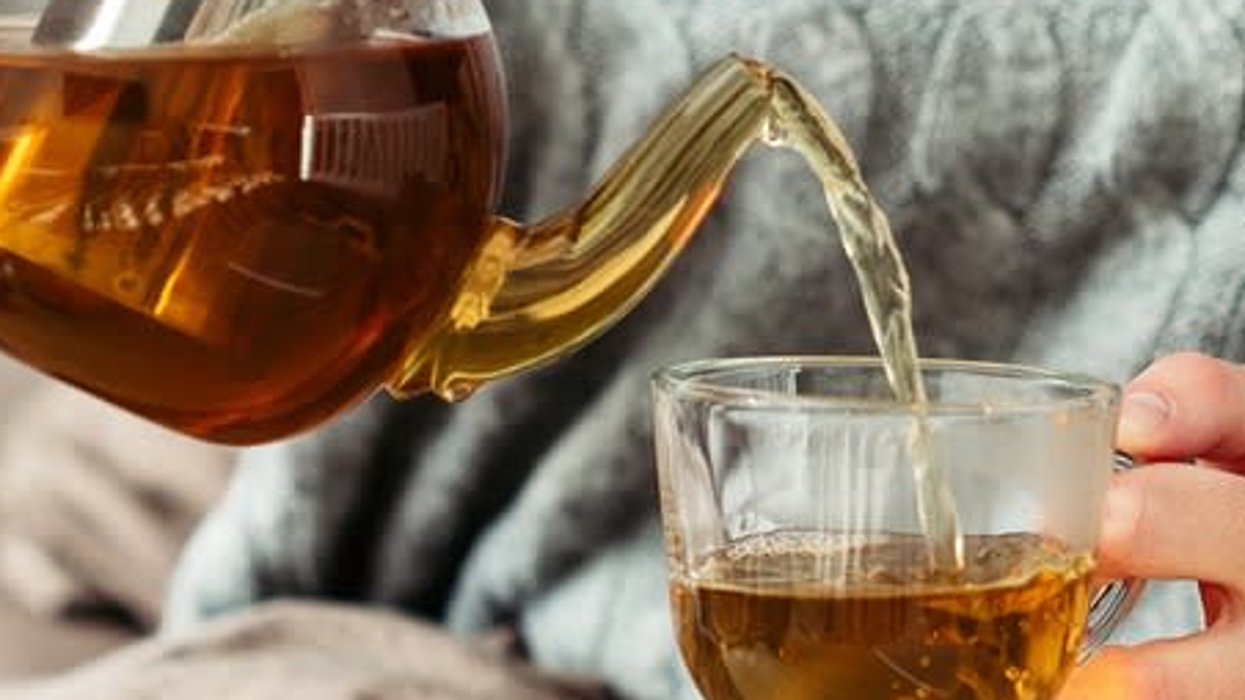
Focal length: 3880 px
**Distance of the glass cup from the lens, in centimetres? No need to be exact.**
71

